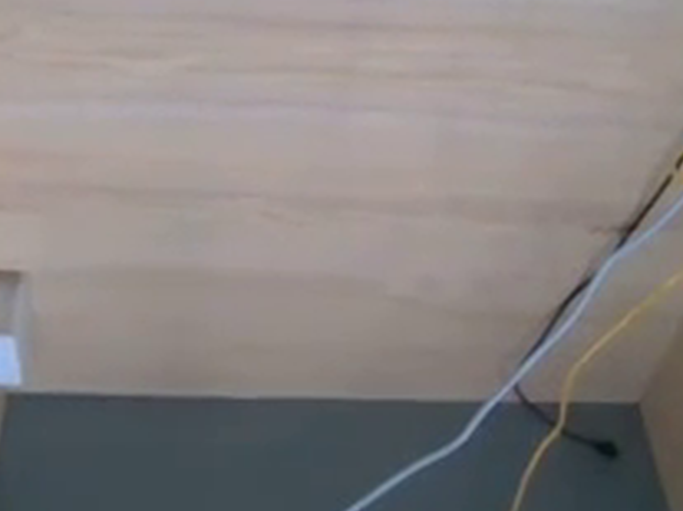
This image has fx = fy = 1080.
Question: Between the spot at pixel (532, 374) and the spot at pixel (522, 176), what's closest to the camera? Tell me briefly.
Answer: Should be the spot at pixel (522, 176).

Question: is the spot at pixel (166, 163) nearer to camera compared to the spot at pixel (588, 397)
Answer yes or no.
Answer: Yes.

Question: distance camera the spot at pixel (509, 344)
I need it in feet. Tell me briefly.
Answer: The depth is 4.3 ft.

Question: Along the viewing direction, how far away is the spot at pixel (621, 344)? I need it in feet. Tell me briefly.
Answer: The camera is 4.3 ft from the spot at pixel (621, 344).

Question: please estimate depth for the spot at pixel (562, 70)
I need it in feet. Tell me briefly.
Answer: 3.3 ft or so.

